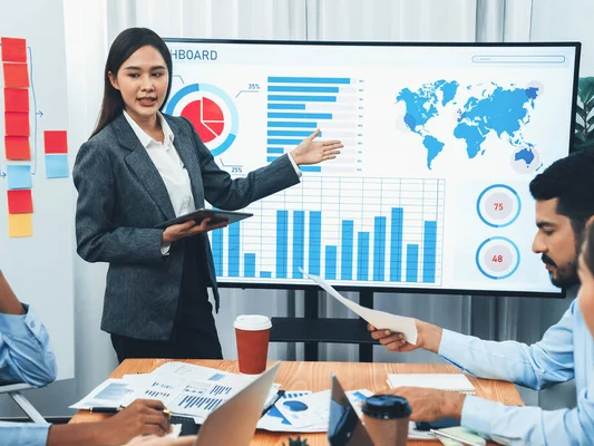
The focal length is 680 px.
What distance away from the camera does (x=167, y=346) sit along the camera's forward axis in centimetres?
208

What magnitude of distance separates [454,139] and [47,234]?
1606mm

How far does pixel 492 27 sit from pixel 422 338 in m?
1.84

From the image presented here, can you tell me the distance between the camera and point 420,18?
2950 millimetres

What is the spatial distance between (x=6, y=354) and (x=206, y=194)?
3.46 feet

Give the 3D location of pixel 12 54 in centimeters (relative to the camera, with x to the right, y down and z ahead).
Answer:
(-104, -62, 252)

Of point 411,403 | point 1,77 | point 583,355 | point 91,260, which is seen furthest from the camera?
point 1,77

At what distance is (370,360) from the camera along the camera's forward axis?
2.68m

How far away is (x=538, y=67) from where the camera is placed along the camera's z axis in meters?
2.57

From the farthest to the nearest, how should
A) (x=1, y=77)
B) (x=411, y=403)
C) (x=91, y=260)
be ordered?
1. (x=1, y=77)
2. (x=91, y=260)
3. (x=411, y=403)

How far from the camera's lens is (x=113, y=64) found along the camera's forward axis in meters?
2.05

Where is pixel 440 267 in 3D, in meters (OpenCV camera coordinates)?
(0.57, 0.17, 2.70)

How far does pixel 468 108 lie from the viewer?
2613 mm

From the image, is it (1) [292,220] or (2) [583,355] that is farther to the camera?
(1) [292,220]

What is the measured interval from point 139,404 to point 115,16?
88.9 inches

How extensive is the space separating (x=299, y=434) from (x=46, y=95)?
1914 millimetres

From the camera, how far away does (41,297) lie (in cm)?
266

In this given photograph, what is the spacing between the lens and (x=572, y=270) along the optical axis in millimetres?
1455

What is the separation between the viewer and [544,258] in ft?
4.98

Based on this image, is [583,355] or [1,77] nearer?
[583,355]

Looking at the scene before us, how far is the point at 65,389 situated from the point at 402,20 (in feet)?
7.15

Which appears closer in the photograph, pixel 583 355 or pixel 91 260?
pixel 583 355

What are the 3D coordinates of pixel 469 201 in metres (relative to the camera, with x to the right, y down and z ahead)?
(0.67, -0.08, 2.66)
